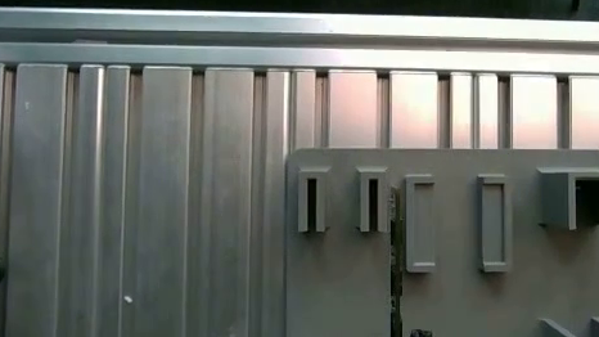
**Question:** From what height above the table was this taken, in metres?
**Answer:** approximately 0.327 m

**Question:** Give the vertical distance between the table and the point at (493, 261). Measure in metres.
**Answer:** approximately 0.016 m

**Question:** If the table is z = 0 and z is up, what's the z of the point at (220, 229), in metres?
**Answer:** approximately 0.000 m

